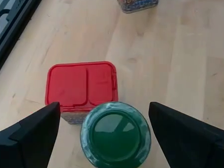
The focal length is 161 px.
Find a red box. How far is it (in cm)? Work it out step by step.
Pixel: (80, 89)
Opposite edges: (45, 95), (117, 91)
Size in the image = √((117 - 45)² + (95 - 91)²) = 72 px
Physical size ≈ 6.4 cm
Depth = focal length · physical size / size in the image = 161 · 6.4 / 72 = 14.3 cm
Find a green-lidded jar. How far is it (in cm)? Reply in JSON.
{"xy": [115, 135], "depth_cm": 9.8}
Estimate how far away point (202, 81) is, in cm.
21.4
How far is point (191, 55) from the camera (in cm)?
23.2
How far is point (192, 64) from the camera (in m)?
0.226
